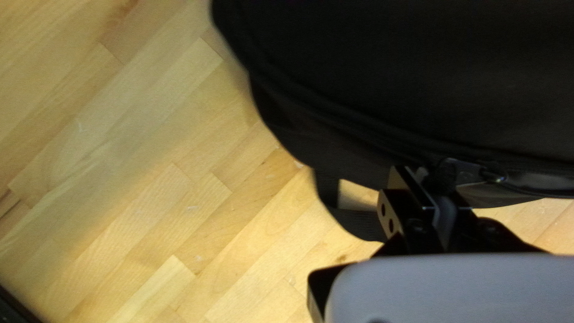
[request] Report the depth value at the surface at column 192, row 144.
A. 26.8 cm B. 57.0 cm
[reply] A. 26.8 cm
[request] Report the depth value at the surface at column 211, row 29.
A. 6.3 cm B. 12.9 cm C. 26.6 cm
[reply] C. 26.6 cm
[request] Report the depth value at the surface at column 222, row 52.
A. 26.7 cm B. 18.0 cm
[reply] A. 26.7 cm
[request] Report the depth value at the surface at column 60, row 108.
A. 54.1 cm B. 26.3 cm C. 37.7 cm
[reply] B. 26.3 cm
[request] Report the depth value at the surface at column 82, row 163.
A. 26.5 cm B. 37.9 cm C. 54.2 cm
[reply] A. 26.5 cm
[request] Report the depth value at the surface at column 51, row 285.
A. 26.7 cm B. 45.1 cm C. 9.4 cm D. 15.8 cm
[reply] A. 26.7 cm
